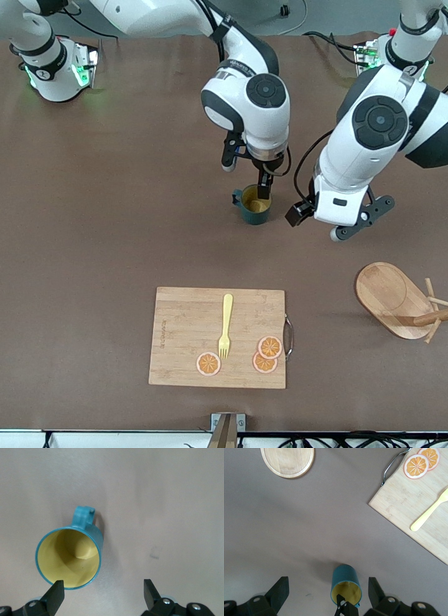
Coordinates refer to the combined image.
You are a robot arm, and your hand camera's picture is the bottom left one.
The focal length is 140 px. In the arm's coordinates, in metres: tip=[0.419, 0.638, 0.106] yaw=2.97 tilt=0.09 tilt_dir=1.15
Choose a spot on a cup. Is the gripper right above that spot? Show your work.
Cup: pixel (69, 558)
Going straight down, the gripper lands at: (107, 552)
Offset right in the image ≈ -0.069 m
Offset up in the image ≈ -0.003 m
Image right, in the arm's axes = (cos(yaw), sin(yaw)) = (cos(2.97), sin(2.97)) = (-0.985, 0.171)
Image up, in the arm's axes = (-sin(yaw), cos(yaw)) = (-0.171, -0.985)
Move = offset right * image right + offset up * image up = -0.069 * (-0.985, 0.171) + (-0.003) * (-0.171, -0.985) = (0.068, -0.009) m
Goal = tip + move = (0.419, 0.638) + (0.068, -0.009) = (0.487, 0.629) m
Length of the move = sqrt(0.068^2 + (-0.009)^2) = 0.069 m
Lined up (within 0.02 m)? 0.069 >= 0.02, so no
